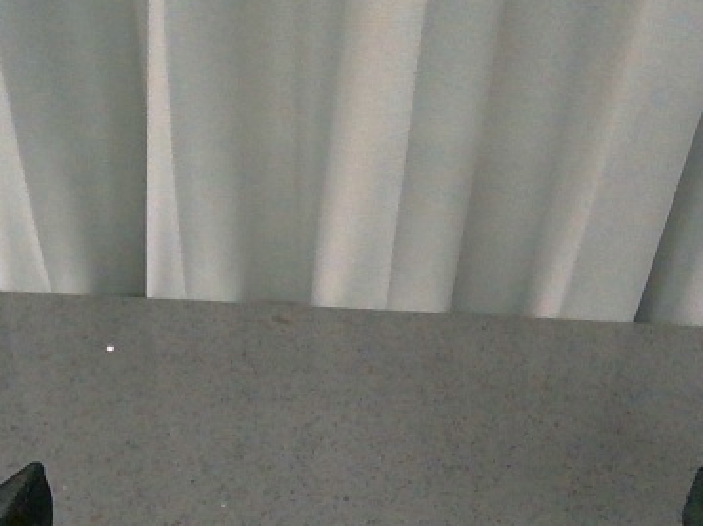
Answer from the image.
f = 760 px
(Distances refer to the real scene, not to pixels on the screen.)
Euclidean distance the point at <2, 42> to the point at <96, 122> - 10.2cm
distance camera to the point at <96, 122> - 62.8cm
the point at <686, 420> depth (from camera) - 56.8cm
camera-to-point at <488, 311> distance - 72.0cm
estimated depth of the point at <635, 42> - 57.0cm
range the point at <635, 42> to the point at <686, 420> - 27.4cm
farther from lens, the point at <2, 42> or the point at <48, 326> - The point at <48, 326>
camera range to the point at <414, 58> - 57.5cm
